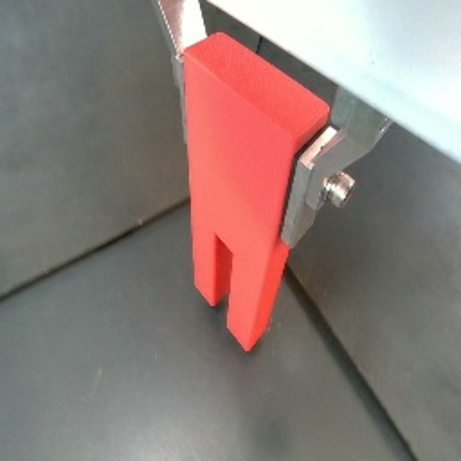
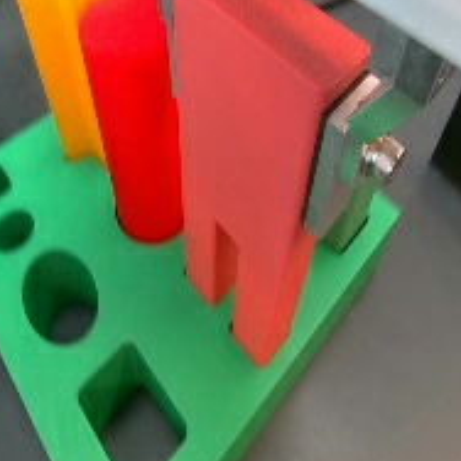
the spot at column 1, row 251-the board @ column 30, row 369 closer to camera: the board @ column 30, row 369
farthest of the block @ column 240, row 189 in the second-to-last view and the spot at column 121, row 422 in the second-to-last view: the spot at column 121, row 422 in the second-to-last view
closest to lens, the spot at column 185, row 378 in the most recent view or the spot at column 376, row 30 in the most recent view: the spot at column 185, row 378 in the most recent view
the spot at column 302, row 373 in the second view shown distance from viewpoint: 10.2 inches
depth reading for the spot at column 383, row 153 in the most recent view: 4.0 inches
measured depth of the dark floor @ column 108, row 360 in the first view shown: 9.0 inches
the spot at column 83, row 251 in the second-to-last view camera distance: 10.5 inches
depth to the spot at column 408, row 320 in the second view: 11.1 inches
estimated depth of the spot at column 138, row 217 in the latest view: 9.1 inches
